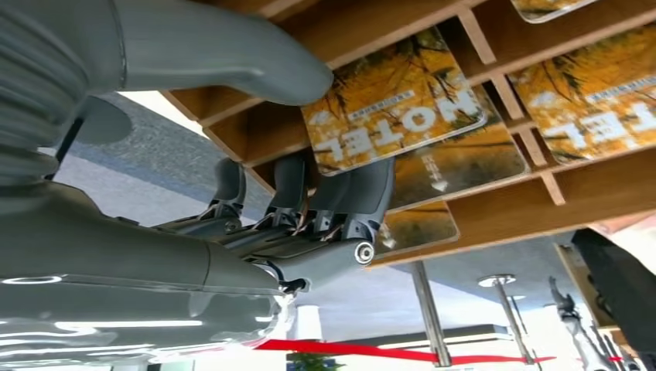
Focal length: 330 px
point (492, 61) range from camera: 10 centimetres
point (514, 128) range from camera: 10 centimetres
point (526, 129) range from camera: 10 centimetres
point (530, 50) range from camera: 9 centimetres
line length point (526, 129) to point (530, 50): 2 centimetres
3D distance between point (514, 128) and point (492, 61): 2 centimetres
